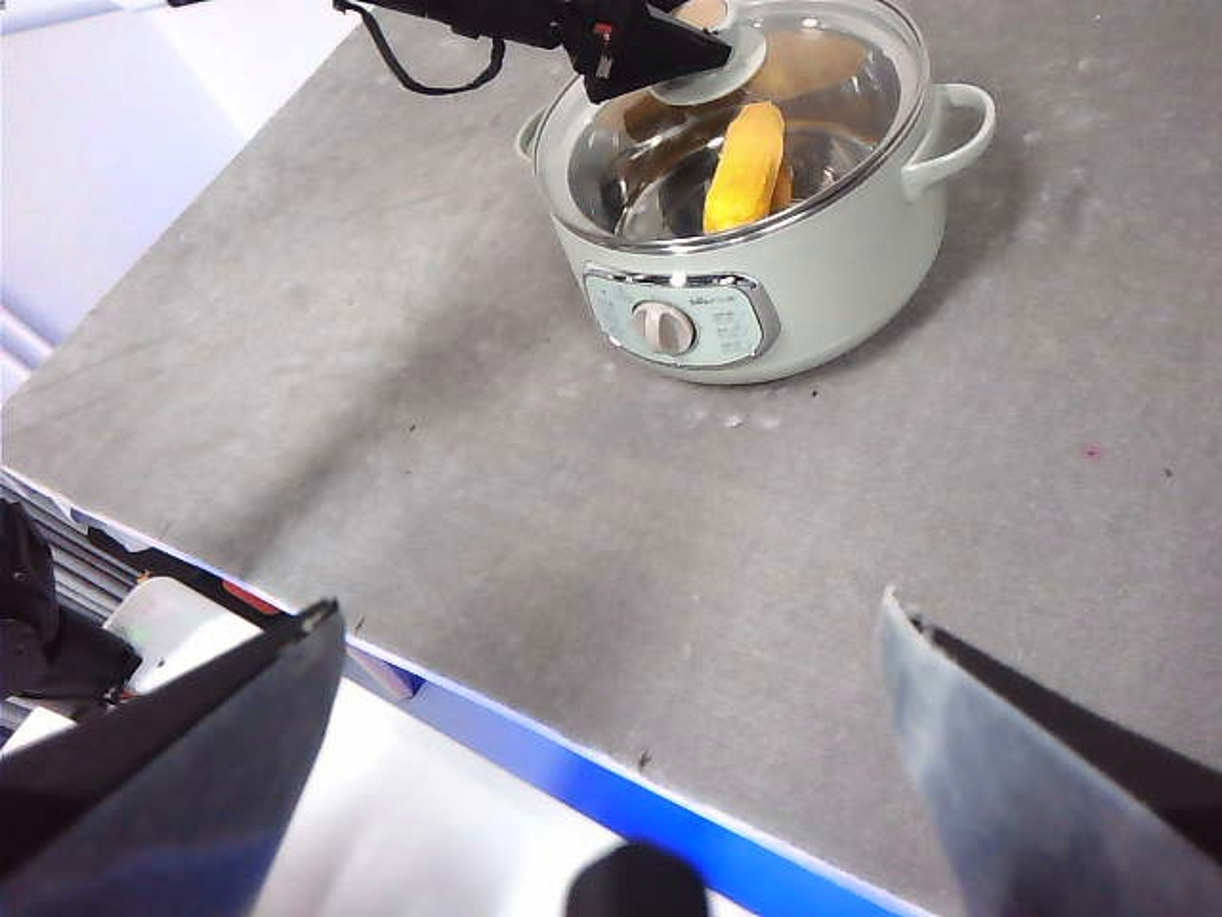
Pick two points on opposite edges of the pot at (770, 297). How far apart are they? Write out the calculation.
Actual size: about 24.3 cm
Edges: (580, 283), (964, 84)
Apparent size = sqrt((964 - 580)^2 + (283 - 84)^2) = 433 px
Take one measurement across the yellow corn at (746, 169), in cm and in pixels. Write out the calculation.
Actual size: about 3.5 cm
Edges: (718, 163), (775, 176)
Apparent size = sqrt((775 - 718)^2 + (176 - 163)^2) = 58 px
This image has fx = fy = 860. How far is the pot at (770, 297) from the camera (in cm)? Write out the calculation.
Depth = focal length * actual size / apparent size = 860 * 24.3 / 433 = 48.3 cm
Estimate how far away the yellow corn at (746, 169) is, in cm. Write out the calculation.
Depth = focal length * actual size / apparent size = 860 * 3.5 / 58 = 51.9 cm
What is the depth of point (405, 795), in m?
0.502
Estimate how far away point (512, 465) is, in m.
0.593
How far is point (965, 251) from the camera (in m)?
0.569
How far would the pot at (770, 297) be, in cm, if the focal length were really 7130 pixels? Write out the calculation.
Depth = focal length * actual size / apparent size = 7130 * 24.3 / 433 = 400.1 cm
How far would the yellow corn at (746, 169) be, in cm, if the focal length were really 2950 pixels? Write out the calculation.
Depth = focal length * actual size / apparent size = 2950 * 3.5 / 58 = 178.0 cm
